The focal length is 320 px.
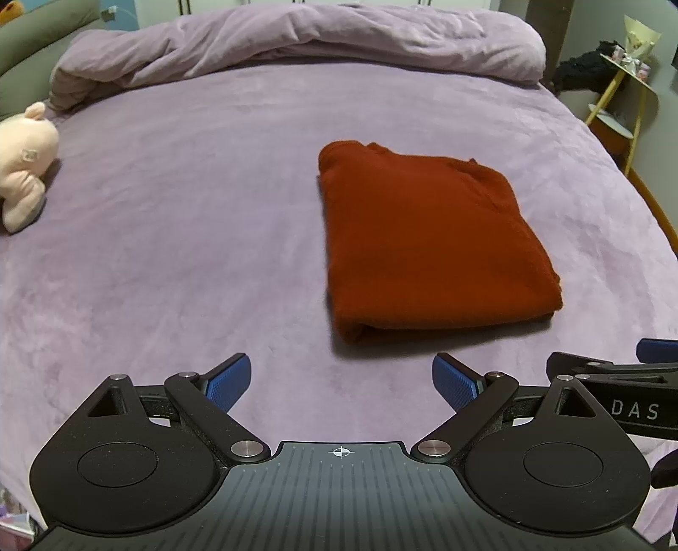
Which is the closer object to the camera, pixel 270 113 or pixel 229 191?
pixel 229 191

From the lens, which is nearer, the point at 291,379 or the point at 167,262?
the point at 291,379

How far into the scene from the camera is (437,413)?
0.725 feet

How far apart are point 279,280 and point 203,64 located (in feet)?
2.500

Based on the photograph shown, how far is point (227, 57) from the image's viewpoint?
25.72 inches

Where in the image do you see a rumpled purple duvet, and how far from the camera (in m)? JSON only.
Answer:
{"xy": [297, 43], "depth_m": 0.648}

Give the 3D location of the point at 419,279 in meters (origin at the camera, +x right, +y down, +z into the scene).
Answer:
(0.063, -0.002, 0.244)

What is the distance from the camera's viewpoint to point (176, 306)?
279 mm

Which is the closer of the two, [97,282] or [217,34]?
[97,282]

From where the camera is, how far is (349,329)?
0.776ft

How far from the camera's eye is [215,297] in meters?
0.286

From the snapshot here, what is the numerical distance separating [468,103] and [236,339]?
0.636 metres

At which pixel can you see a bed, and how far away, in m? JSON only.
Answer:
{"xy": [191, 237], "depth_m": 0.331}

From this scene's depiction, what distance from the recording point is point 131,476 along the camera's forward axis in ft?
0.147

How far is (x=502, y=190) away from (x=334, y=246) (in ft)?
0.717

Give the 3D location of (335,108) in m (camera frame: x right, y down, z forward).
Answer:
(-0.006, -0.311, 0.510)

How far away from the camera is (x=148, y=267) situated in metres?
0.306

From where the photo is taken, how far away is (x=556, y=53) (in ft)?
5.963

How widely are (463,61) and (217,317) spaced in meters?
0.858

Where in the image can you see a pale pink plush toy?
(23, 165)
